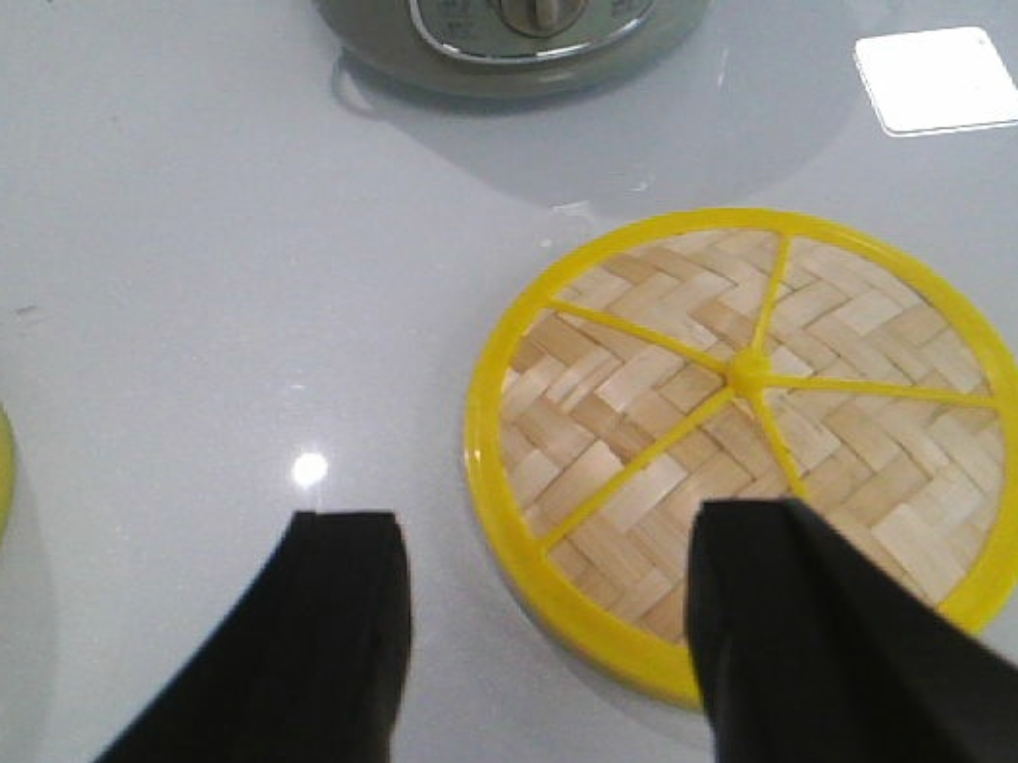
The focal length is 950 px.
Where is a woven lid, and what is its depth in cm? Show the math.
Position in the image: (700, 357)
Edges: (479, 513), (1015, 368)
Span in the image = √((1015 - 479)² + (513 - 368)²) = 555 px
Real span ≈ 21.9 cm
Depth = focal length · real span / span in the image = 950 · 21.9 / 555 = 37.5 cm
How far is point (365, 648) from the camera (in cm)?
8.1
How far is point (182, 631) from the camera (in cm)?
36.3
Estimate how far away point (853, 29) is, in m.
0.543
